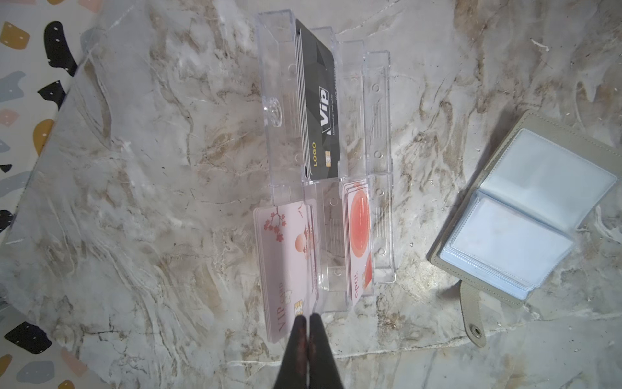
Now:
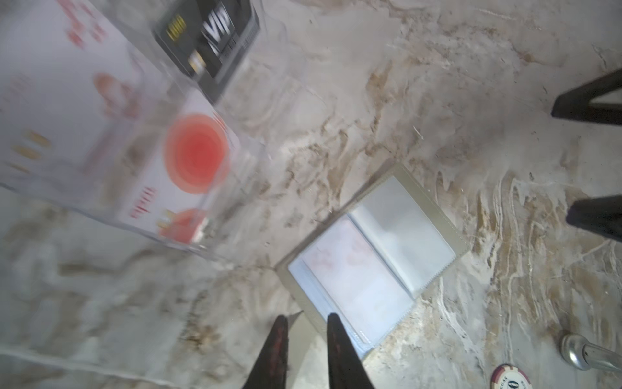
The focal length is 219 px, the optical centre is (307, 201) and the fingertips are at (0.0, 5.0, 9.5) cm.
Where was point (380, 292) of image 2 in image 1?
[534, 245]
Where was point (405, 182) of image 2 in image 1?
[540, 130]
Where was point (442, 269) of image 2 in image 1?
[601, 197]
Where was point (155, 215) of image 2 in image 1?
[360, 284]
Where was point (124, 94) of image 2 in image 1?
[306, 236]
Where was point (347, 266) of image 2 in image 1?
[494, 236]
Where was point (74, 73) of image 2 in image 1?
[289, 256]
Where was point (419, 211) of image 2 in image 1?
[564, 152]
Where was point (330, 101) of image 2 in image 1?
[418, 73]
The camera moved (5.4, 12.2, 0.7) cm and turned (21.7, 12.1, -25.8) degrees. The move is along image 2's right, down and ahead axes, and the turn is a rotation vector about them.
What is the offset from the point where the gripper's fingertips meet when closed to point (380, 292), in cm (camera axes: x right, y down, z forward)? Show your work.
Same point in image 1: (534, 245)
Lens distortion: small
Corrected for the turn = (534, 245) rotated by (-21.7, -12.1, 25.8) degrees = (435, 421)
Parallax in y = 421 - 292 = 129 px
Pixels from centre = 421 - 201 = 220 px
Depth = (focal length * move down - pixels from centre * move ahead) / parallax = (219 * 12.2 - 220 * 0.7) / 129 = (2671.8 - 154) / 129 = 2517.8 / 129 = 19.5 cm
Right of the camera ~ 6.5 cm
Down from the camera ~ 7.5 cm
From the fingertips = (right, down, depth) - fingertips = (6.5, 7.5, 19.5) - (0.0, 5.0, 9.5) = (6.5, 2.5, 10.0) cm
Between the fingers? no
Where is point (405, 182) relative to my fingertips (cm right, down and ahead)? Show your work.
Same point in image 1: (540, 130)
Lens distortion: small
Corrected for the turn = (540, 130) rotated by (-21.7, -12.1, 25.8) degrees = (454, 301)
Parallax in y = 301 - 182 = 119 px
Pixels from centre = 301 - 201 = 100 px
Depth = (focal length * move down - pixels from centre * move ahead) / parallax = (219 * 12.2 - 100 * 0.7) / 119 = (2671.8 - 70) / 119 = 2601.8 / 119 = 21.9 cm
Right of the camera = (x - centre x) * depth / focal length = (405 - 307) * 21.9 / 219 = 9.8 cm
Down from the camera = (y - centre y) * depth / focal length = (182 - 201) * 21.9 / 219 = -1.9 cm
From the fingertips = (right, down, depth) - fingertips = (9.8, -1.9, 21.9) - (0.0, 5.0, 9.5) = (9.8, -6.9, 12.4) cm
Between the fingers? no
